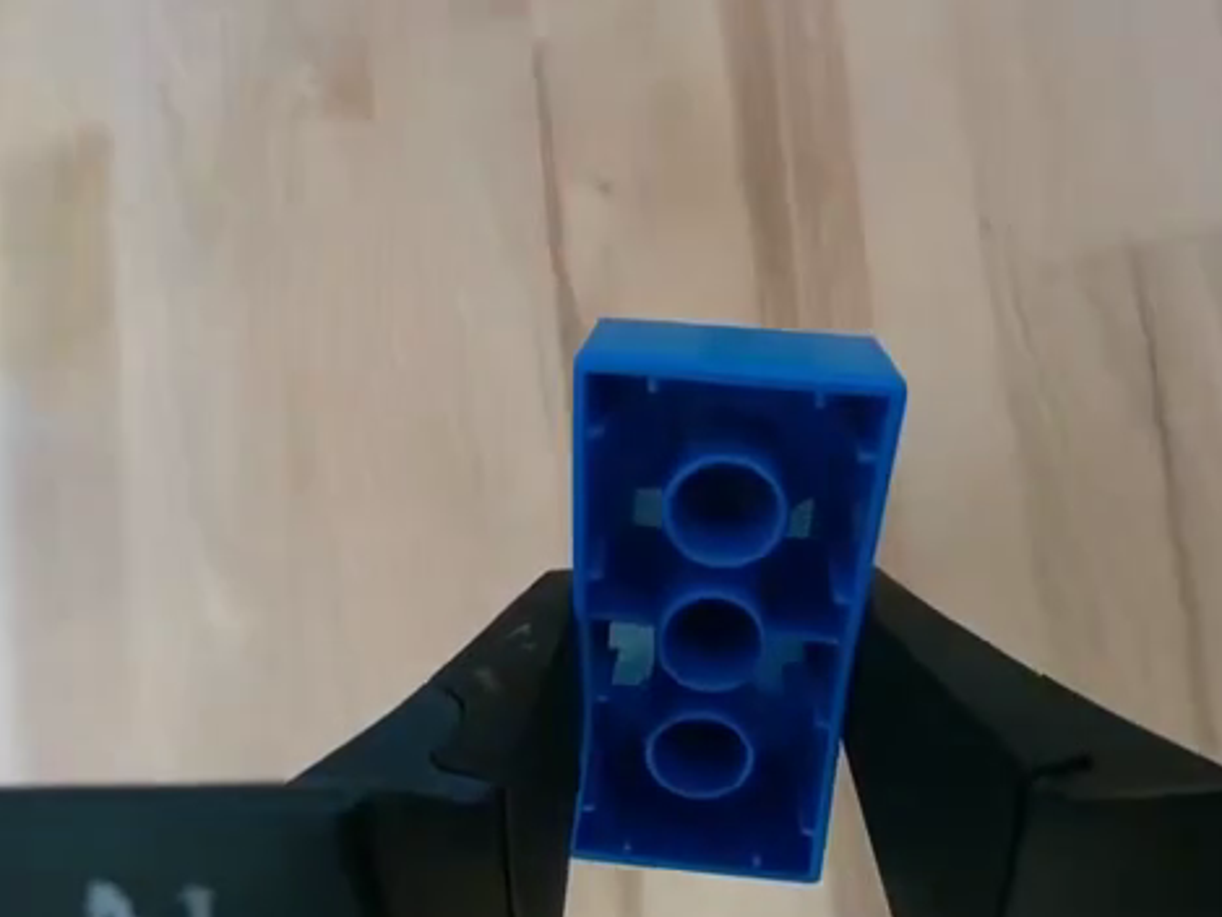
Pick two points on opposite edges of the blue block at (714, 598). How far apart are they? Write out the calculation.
True size ≈ 3.0 cm
Edges: (573, 587), (861, 611)
Size in pixels = sqrt((861 - 573)^2 + (611 - 587)^2) = 289 px
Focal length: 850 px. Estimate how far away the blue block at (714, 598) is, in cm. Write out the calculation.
Depth = focal length * true size / size in pixels = 850 * 3.0 / 289 = 8.8 cm
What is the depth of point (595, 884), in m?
0.187
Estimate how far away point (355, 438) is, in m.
0.216
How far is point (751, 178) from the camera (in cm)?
18.4
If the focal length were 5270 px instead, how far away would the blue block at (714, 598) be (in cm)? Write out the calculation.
Depth = focal length * true size / size in pixels = 5270 * 3.0 / 289 = 54.7 cm
